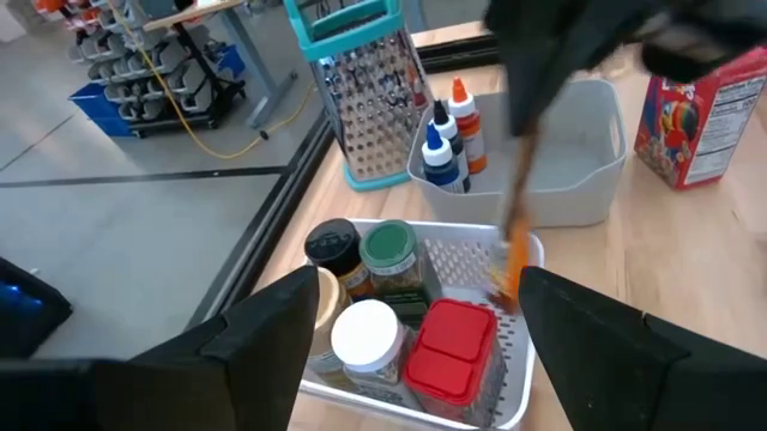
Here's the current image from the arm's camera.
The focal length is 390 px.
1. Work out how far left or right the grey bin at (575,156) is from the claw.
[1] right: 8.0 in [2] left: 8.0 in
1
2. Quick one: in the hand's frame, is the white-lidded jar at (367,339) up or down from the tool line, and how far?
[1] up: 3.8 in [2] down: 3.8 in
2
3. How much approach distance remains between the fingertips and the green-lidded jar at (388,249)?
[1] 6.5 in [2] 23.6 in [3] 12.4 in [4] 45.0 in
1
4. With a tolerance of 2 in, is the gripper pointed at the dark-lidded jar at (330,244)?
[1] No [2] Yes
1
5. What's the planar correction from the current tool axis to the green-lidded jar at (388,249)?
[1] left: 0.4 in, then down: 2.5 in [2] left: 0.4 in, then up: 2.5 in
1
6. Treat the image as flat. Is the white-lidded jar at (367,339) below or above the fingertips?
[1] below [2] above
1
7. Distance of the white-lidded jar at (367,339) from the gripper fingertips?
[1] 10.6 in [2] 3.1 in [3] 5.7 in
3
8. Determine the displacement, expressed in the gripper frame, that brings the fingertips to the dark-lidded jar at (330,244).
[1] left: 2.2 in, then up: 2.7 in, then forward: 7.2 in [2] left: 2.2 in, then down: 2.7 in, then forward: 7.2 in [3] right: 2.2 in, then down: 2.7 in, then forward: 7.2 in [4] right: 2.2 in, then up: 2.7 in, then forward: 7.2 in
2
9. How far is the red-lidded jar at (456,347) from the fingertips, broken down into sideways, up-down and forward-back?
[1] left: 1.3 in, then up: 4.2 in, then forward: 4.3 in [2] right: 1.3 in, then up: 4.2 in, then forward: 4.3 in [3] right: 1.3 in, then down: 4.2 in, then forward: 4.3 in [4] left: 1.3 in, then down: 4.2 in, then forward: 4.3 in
3
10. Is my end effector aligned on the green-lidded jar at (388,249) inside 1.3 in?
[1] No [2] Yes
1
